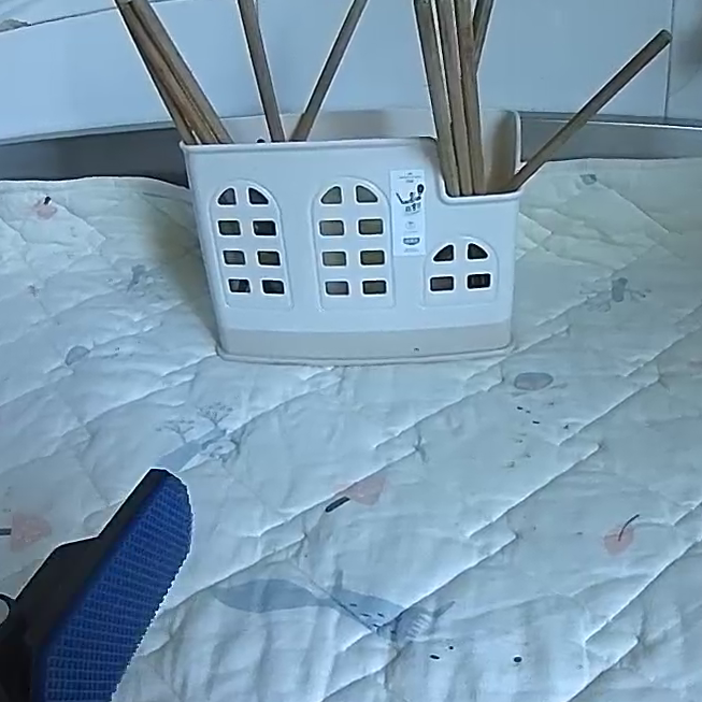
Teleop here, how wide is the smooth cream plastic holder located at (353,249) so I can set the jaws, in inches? about 7.3 in
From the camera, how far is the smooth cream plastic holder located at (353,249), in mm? about 376 mm
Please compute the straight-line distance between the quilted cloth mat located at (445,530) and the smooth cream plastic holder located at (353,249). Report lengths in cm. about 16.7 cm
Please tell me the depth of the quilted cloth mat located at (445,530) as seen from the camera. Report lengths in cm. about 29.0 cm
